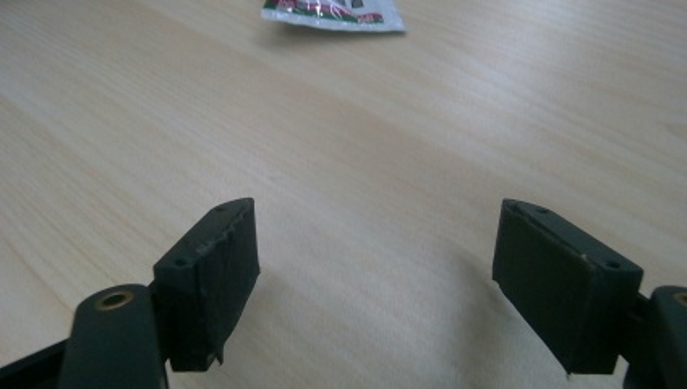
measured distance the point at column 422, row 331 to the point at column 462, row 222 (millimetres) ... 39
the point at column 616, row 282 z-depth (millimetres) ... 60
depth reading for the point at column 159, row 153 (millimetres) ... 136
farther of the point at column 161, row 127 and the point at column 422, row 331 ... point at column 161, row 127
